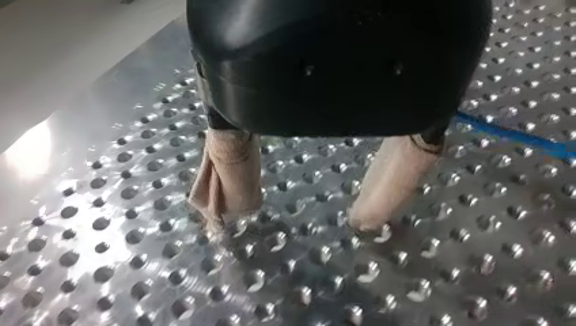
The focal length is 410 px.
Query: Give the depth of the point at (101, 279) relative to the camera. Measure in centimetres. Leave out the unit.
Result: 17.3
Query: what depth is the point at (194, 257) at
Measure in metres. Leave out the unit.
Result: 0.176
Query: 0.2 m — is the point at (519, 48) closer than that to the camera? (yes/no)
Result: no
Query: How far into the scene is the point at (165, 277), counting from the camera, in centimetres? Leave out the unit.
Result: 17.1
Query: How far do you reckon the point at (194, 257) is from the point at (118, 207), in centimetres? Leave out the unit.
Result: 5.2
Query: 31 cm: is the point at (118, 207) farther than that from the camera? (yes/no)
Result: no
